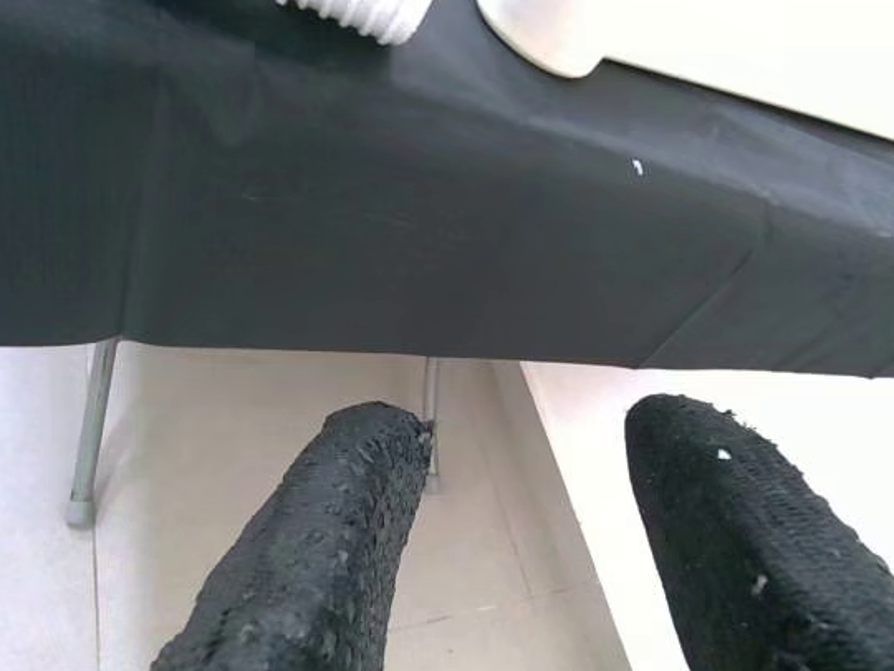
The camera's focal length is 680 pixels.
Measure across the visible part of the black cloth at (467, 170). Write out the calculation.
Actual size ≈ 14.0 cm
Opposite edges: (458, 355), (475, 9)
Size in pixels = √((475 − 458)² + (355 − 9)²) = 346 px
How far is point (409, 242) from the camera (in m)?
0.240
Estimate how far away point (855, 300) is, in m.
0.392
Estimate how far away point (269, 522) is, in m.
0.065
